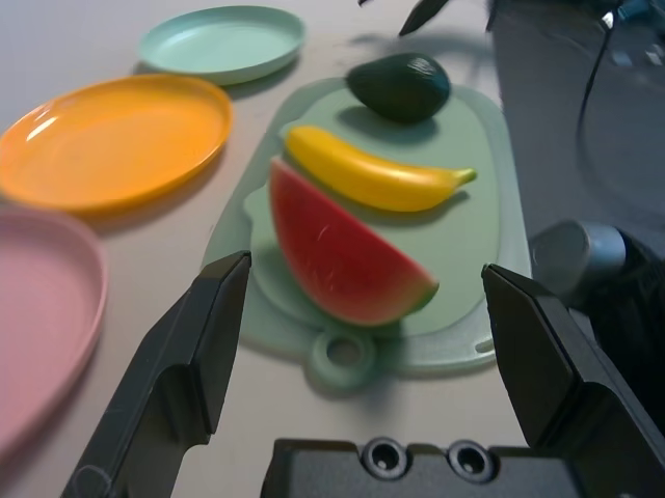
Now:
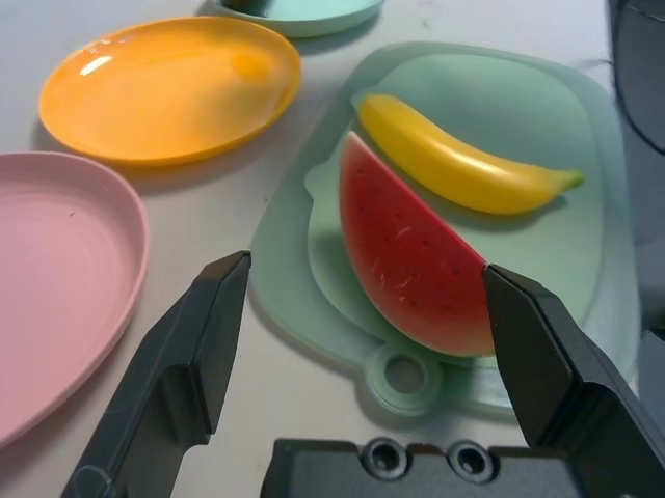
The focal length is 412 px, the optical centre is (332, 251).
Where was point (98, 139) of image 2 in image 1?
[49, 193]
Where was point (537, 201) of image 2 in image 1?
[442, 197]
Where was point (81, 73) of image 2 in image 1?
[28, 138]
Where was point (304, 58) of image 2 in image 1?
[236, 102]
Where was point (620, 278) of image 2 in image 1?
[515, 250]
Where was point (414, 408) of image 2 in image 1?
[353, 379]
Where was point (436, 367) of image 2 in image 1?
[370, 342]
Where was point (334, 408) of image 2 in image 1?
[286, 390]
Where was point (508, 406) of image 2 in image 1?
[432, 364]
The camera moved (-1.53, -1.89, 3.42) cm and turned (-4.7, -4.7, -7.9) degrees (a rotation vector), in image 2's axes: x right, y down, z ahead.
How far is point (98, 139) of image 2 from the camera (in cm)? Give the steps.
Same point in image 1: (49, 193)
Lens distortion: small
With the camera's turn undone = (49, 193) rotated by (4.7, 4.7, 7.9) degrees = (104, 127)
Disparity in y = 127 − 139 = -12 px
Pixels from centre = 127 − 251 = -124 px
Depth = (focal length × move down − pixels from centre × move ahead) / disparity = (412 × (-1.89) − (-124) × 3.42) / (-12) = (-778.68 − (-424.08)) / (-12) = -354.6 / (-12) = 29.6 cm
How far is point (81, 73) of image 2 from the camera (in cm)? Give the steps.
Same point in image 1: (28, 138)
Lens distortion: small
With the camera's turn undone = (28, 138) rotated by (4.7, 4.7, 7.9) degrees = (89, 70)
Disparity in x = 89 − 81 = 8 px, too small to triangulate
Depth ≈ 33.5 cm
